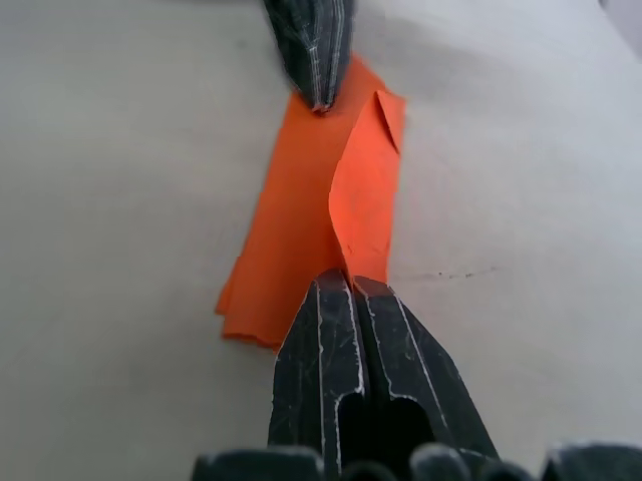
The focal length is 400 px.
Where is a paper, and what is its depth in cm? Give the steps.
Pixel: (351, 225)
Endpoints: (264, 187), (390, 232)
Apparent size = √((390 - 264)² + (232 - 187)²) = 134 px
True size ≈ 3.9 cm
Distance from the camera = focal length × true size / apparent size = 400 × 3.9 / 134 = 11.6 cm
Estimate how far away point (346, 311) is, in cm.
7.5
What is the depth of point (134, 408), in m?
0.075
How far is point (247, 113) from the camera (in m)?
0.121
